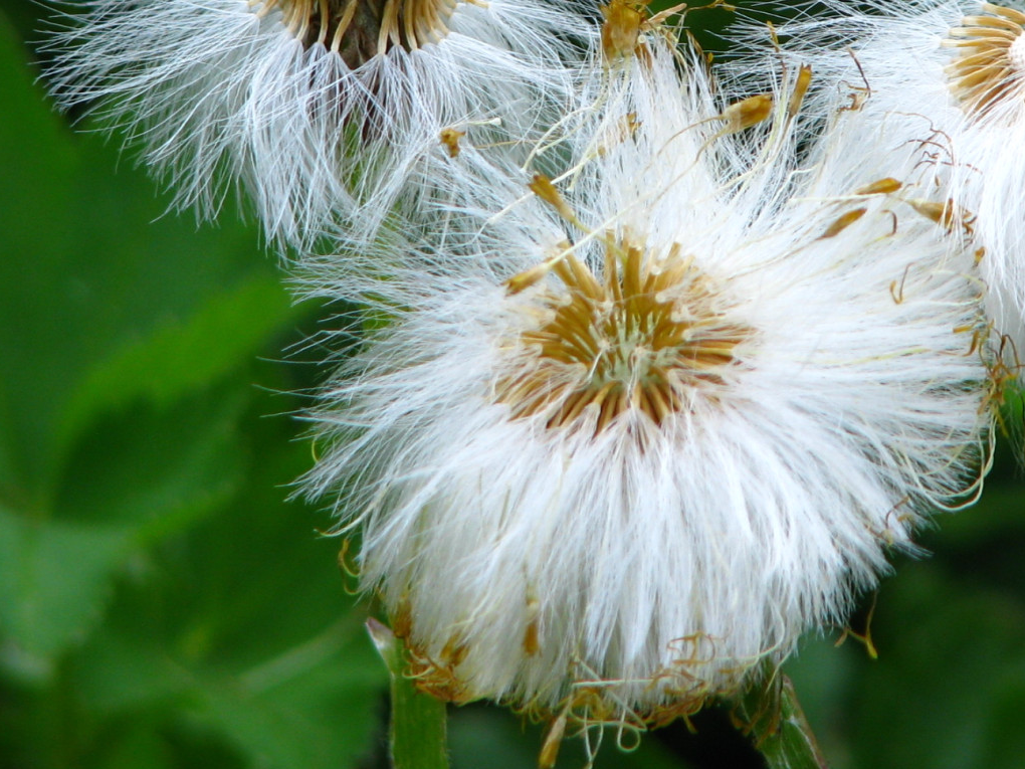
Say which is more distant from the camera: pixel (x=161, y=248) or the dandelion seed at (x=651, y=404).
pixel (x=161, y=248)
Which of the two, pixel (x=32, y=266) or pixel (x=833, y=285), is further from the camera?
pixel (x=32, y=266)
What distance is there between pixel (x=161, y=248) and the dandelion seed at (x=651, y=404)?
8.1 cm
